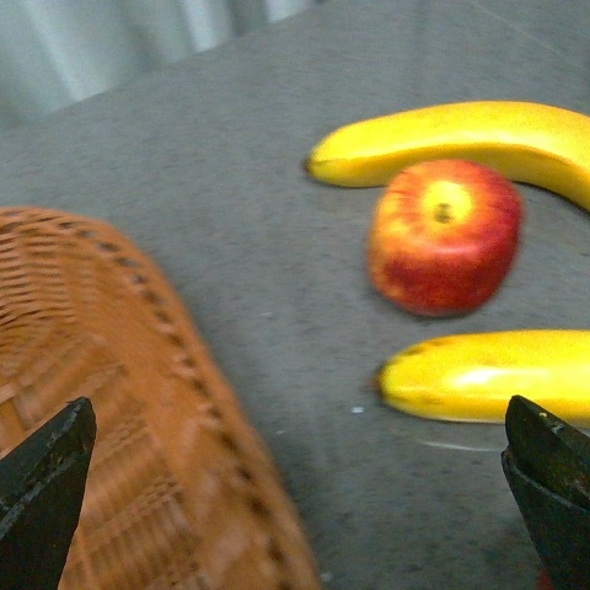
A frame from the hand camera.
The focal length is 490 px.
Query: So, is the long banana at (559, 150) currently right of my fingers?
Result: Yes
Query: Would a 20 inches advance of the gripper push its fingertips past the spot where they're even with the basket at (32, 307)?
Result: Yes
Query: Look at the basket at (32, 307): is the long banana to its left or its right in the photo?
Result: Right
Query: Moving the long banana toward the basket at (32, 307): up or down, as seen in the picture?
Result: Down
